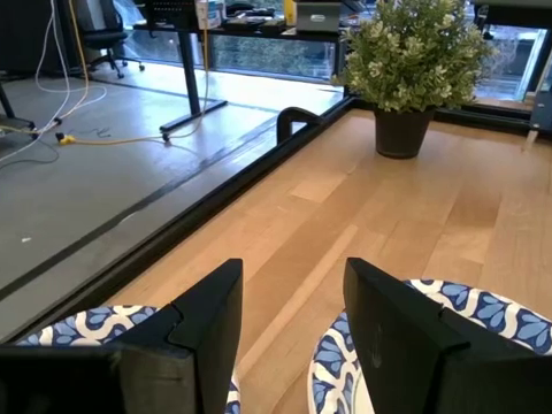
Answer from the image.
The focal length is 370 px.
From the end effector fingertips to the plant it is forty-four centimetres.
